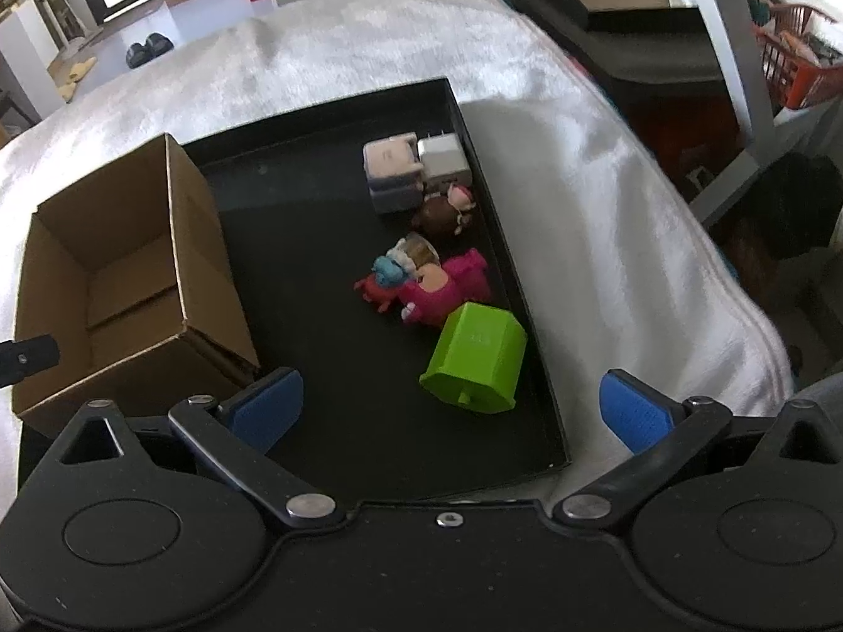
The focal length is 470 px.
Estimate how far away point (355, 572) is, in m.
0.044
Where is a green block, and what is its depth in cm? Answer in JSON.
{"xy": [477, 359], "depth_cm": 23.4}
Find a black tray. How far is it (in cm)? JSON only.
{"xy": [323, 346], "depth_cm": 29.0}
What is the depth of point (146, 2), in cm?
224.8
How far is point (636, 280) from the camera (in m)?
0.283
